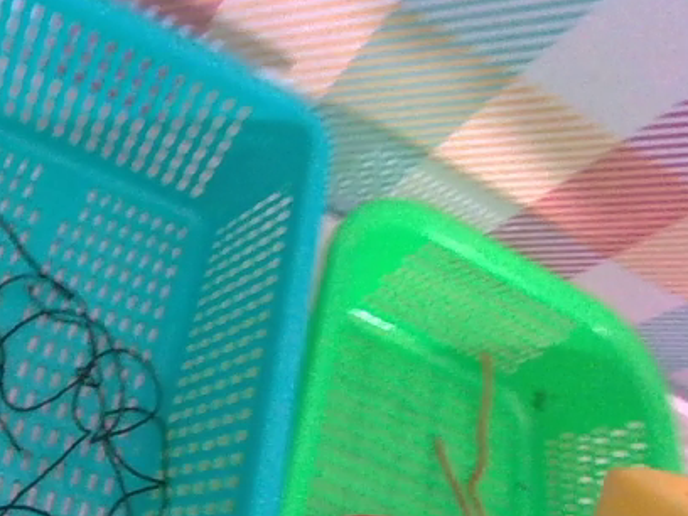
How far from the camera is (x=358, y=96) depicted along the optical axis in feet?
1.454

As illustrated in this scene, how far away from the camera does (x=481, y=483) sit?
1.543ft

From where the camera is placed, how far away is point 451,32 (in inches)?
15.63

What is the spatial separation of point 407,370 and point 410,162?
0.485ft

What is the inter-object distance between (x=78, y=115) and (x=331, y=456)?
0.262 m

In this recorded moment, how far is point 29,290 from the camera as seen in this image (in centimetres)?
35.4

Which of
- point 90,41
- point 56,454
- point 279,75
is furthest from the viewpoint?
point 279,75

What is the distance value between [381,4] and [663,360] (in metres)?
0.448

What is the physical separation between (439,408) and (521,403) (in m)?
0.076

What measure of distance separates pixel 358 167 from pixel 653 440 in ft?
0.875

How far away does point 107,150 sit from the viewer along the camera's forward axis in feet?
1.327

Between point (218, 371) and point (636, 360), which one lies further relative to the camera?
point (636, 360)

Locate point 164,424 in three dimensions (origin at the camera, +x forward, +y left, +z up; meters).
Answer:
(0.355, 0.099, -0.092)

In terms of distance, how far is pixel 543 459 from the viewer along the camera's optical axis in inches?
19.66

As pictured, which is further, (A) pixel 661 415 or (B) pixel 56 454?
(A) pixel 661 415

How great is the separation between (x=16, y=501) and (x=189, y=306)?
146 mm

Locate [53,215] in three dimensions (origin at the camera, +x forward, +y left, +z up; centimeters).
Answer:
(38.2, 17.6, 2.6)

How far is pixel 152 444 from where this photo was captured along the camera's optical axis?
352 millimetres

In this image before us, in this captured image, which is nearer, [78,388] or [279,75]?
[78,388]

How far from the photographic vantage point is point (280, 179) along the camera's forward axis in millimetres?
386

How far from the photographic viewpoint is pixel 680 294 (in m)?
0.570

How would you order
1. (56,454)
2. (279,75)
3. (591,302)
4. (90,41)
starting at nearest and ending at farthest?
(56,454) → (90,41) → (279,75) → (591,302)

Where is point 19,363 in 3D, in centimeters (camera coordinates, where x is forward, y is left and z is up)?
(33.6, 17.4, -5.7)
